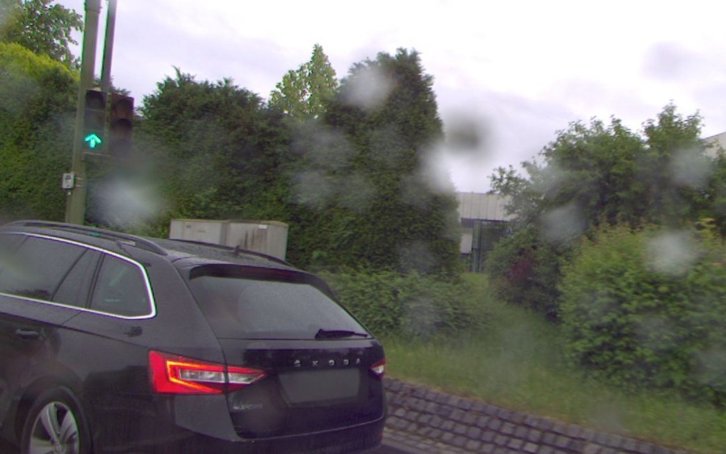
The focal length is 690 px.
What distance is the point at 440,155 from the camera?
10473 mm

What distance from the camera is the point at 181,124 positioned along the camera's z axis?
498 inches

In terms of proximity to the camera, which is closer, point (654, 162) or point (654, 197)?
point (654, 162)

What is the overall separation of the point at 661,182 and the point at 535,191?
11.4 feet

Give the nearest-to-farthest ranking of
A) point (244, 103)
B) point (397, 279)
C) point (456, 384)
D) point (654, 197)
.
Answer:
point (456, 384) → point (397, 279) → point (654, 197) → point (244, 103)

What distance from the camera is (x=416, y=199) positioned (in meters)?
9.81

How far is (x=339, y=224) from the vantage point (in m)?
10.2

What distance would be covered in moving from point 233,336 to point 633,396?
4600mm

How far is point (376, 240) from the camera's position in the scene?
9822 millimetres

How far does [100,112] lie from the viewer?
10303 millimetres

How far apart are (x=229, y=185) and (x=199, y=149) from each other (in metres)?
0.89

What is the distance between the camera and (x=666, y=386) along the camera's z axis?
645 cm

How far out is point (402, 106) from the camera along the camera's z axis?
10.5 metres

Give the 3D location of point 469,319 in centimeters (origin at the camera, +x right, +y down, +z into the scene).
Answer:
(145, 121, 923)

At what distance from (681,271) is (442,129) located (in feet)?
15.7

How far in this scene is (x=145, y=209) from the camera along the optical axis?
12305 millimetres

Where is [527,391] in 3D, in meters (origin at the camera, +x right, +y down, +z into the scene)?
(1.52, 1.47, 6.14)

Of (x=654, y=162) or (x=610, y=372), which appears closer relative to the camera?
(x=610, y=372)

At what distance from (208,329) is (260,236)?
6.62m

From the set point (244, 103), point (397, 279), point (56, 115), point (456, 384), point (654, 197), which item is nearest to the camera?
point (456, 384)

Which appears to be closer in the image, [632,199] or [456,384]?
[456,384]

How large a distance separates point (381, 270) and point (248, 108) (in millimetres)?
4069

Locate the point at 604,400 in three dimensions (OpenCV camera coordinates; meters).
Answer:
(2.20, 1.52, 5.93)
